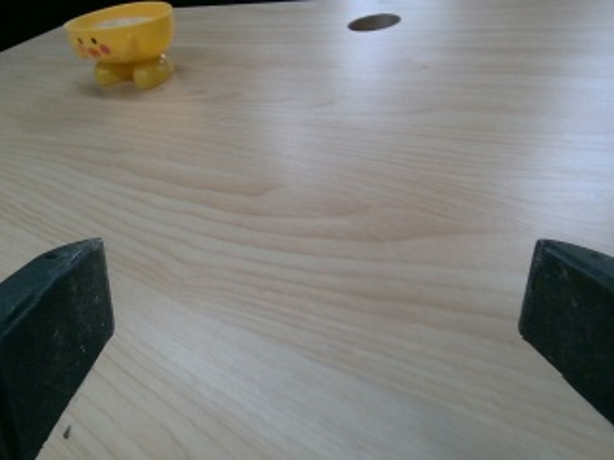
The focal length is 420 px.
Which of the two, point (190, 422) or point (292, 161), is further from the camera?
point (292, 161)

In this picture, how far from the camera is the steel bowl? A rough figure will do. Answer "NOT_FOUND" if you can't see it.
NOT_FOUND

